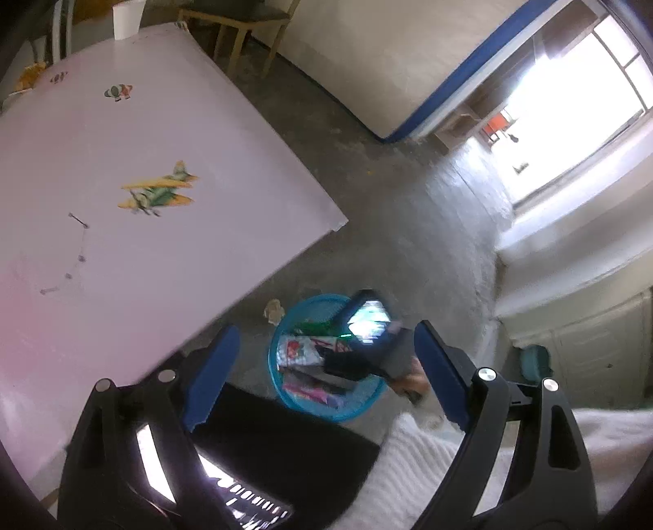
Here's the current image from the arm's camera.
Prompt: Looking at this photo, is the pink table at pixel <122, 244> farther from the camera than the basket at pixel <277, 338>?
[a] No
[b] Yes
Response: a

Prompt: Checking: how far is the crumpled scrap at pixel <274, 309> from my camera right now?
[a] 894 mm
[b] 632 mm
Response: b

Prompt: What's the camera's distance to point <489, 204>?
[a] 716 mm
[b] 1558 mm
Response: b

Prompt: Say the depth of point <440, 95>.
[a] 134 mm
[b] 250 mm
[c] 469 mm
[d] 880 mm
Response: d

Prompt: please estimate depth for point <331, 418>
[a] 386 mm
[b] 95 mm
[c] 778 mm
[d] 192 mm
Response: a

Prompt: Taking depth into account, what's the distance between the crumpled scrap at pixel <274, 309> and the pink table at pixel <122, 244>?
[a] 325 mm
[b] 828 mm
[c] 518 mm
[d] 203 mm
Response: c

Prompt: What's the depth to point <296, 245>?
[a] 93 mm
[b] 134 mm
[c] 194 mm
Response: c

